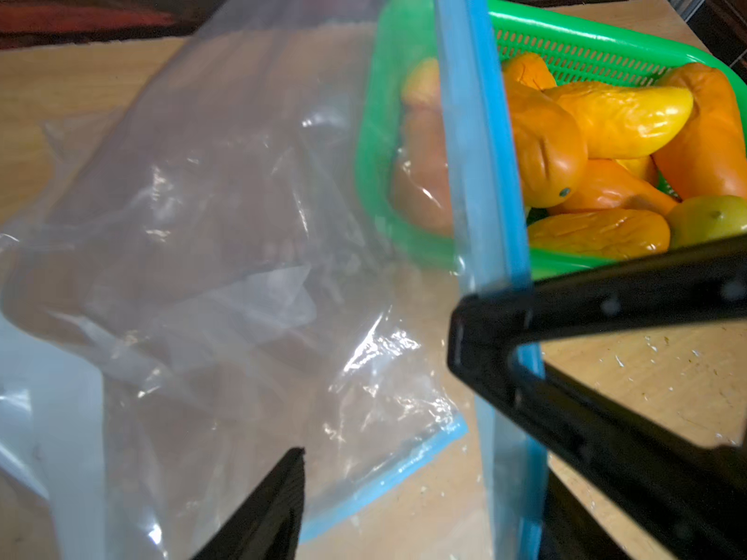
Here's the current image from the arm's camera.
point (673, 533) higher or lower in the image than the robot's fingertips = lower
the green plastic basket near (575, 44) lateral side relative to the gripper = right
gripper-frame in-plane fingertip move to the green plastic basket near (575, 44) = 17.5 centimeters right and 14.8 centimeters up
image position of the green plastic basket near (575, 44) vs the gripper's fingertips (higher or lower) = higher
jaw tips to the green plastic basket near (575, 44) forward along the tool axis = 32.6 centimeters
